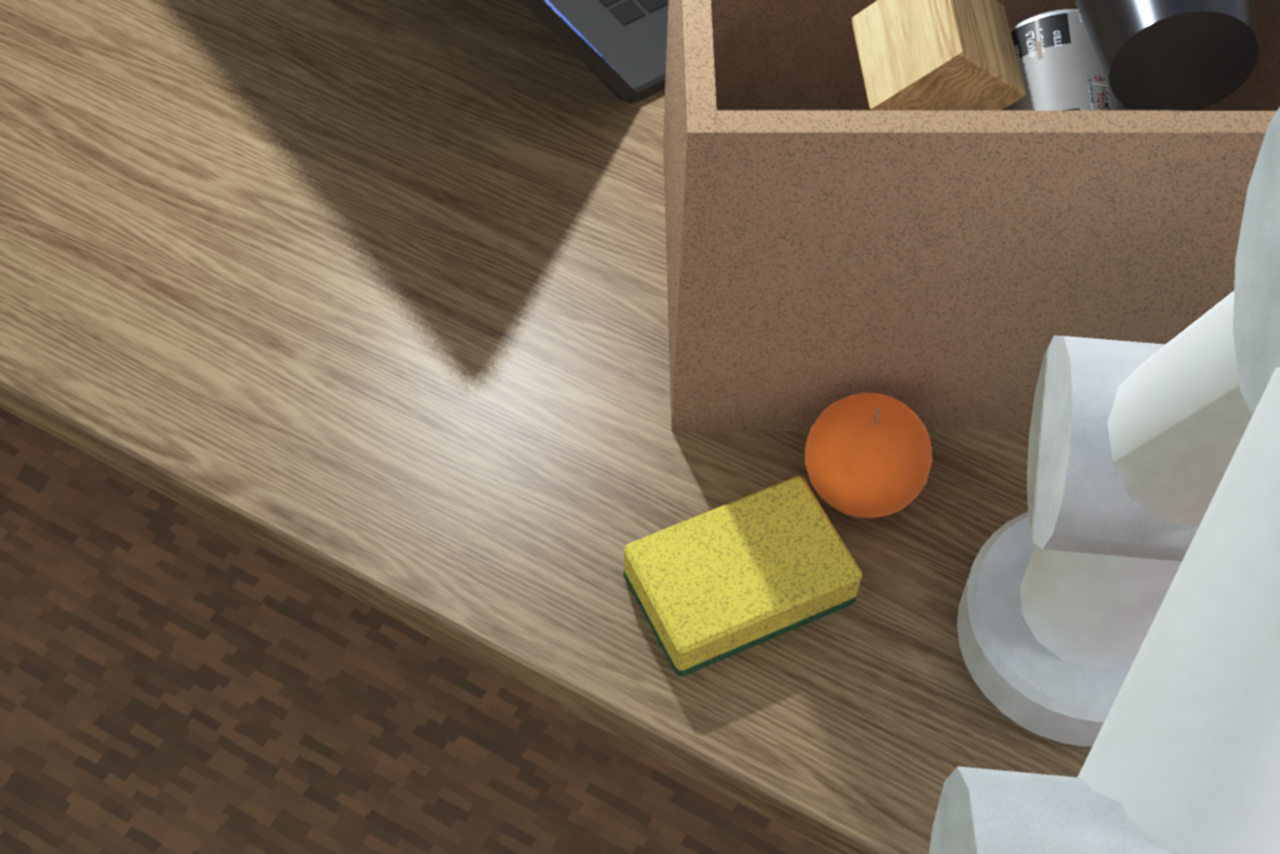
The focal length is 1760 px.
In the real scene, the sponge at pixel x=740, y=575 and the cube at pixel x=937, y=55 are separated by 26 cm, point to point.
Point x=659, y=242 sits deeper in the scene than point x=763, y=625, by 15 cm.
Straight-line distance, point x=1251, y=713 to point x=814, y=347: 47 cm.
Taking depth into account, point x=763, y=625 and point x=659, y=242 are 25 cm apart.
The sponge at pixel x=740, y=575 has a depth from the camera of 82 cm.
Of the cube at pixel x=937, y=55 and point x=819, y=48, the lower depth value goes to the cube at pixel x=937, y=55.
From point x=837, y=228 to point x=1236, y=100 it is 26 cm.
